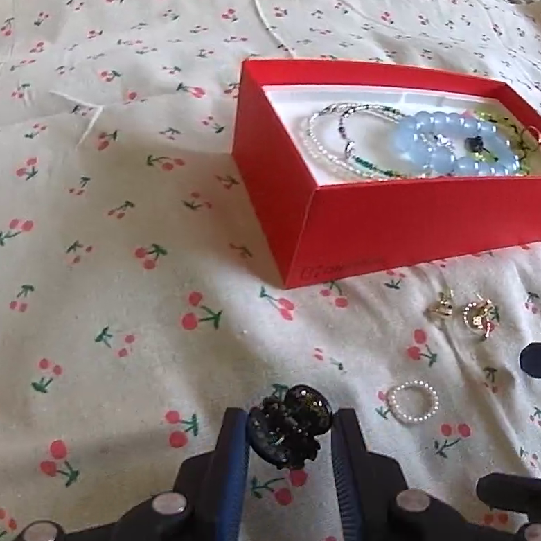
<question>If the black beaded ornament and the round gold earring swapped places, would the black beaded ornament look smaller to the camera afterward?
a: yes b: no</question>
<answer>a: yes</answer>
<question>If the image's left-right axis were kept as is, which side of the black beaded ornament would the round gold earring be on: right or left?
a: right b: left</question>
<answer>a: right</answer>
<question>In a coordinate system for this image where y increases upward, would the black beaded ornament get a lower y value than the round gold earring?
a: no b: yes</question>
<answer>b: yes</answer>
<question>Pick the item nearer the photo's right edge: the black beaded ornament or the round gold earring?
a: the round gold earring b: the black beaded ornament</question>
<answer>a: the round gold earring</answer>
<question>If you slide a sheet of paper up over the printed photo from its bottom edge, which of the round gold earring or the black beaded ornament gets hidden first?
a: the black beaded ornament b: the round gold earring</question>
<answer>a: the black beaded ornament</answer>
<question>If this photo were printed across a two-page spread, which page would the red box at pixel <416, 213> be on, right or left?
a: right b: left</question>
<answer>a: right</answer>
